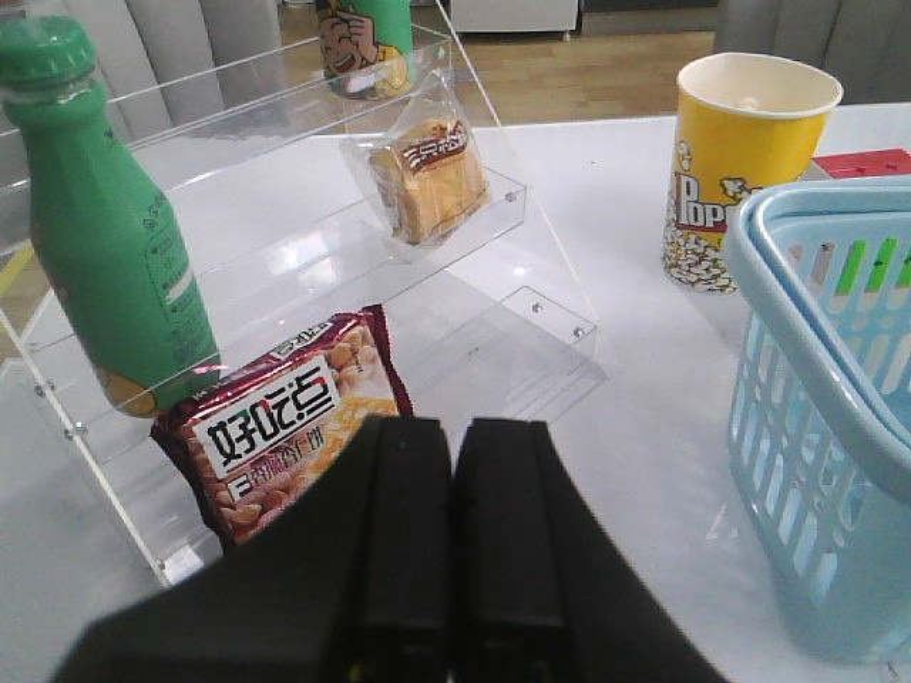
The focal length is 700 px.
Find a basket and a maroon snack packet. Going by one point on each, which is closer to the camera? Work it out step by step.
Basket: pixel (817, 252), depth ≈ 41.9 cm
Maroon snack packet: pixel (254, 437), depth ≈ 37.7 cm
Compare the depths: 37.7 < 41.9
Closer to the camera: maroon snack packet
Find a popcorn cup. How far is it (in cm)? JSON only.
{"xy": [770, 100], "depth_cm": 57.5}
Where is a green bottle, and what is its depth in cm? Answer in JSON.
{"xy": [106, 234], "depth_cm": 32.2}
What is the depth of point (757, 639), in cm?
39.2
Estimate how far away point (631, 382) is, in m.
0.546
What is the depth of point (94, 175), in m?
0.313
